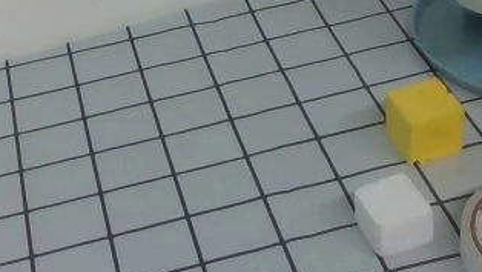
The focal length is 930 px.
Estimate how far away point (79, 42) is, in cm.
72.2
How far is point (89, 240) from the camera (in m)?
0.56
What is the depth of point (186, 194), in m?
0.58
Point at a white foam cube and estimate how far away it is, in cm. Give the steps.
Position in the image: (393, 215)
Edge pixels: (382, 180), (405, 249)
Apparent size = sqrt((405 - 382)^2 + (249 - 180)^2) = 73 px
Physical size ≈ 4.0 cm
Distance = focal length * physical size / apparent size = 930 * 4.0 / 73 = 51.0 cm
